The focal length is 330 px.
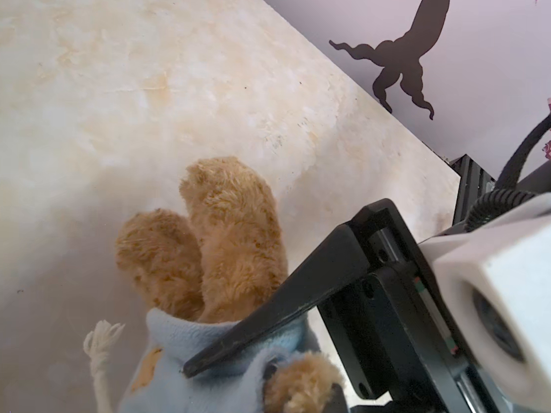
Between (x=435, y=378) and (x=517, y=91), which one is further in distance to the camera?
(x=517, y=91)

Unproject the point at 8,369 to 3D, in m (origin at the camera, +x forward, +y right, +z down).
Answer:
(0.235, -0.174, 0.101)

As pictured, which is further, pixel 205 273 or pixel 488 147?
pixel 488 147

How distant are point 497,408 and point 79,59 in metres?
0.458

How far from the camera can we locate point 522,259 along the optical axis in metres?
0.058

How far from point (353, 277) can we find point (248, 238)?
65 mm

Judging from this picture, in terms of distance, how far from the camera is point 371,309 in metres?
0.138

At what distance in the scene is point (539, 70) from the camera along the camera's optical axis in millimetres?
524

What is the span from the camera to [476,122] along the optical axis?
24.39 inches

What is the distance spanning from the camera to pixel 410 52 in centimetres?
61.3

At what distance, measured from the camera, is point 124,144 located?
35.7 centimetres

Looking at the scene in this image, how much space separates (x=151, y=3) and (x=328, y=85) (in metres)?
0.285

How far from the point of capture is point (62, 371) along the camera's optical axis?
0.244m

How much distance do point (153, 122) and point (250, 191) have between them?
24.4cm

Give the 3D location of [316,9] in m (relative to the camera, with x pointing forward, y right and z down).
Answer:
(0.660, 0.083, -0.360)

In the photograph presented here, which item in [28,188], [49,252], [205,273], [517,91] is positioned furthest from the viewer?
[517,91]

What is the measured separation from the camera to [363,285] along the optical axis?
0.140 metres

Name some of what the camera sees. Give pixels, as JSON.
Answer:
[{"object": "pale cord", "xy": [101, 388]}]
